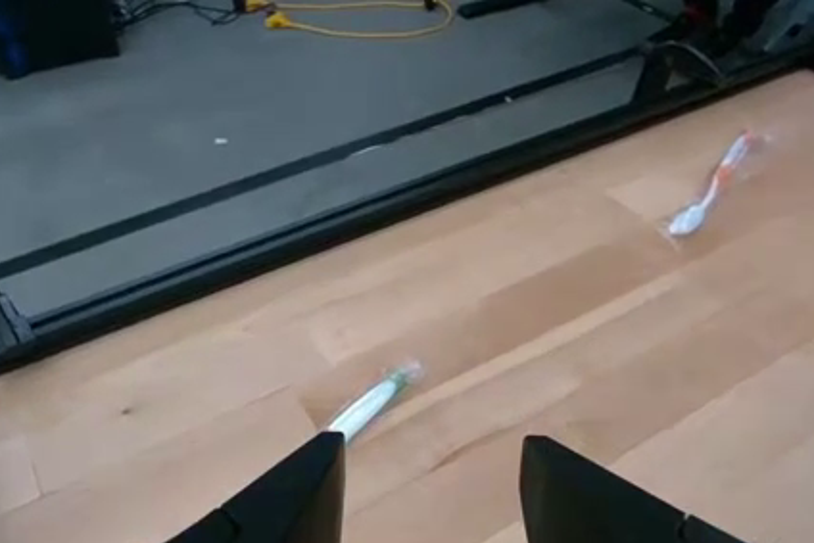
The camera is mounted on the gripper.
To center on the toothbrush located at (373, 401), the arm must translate left.
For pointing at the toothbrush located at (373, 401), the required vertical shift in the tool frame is down.
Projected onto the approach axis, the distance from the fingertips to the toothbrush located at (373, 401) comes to 9.5 inches.
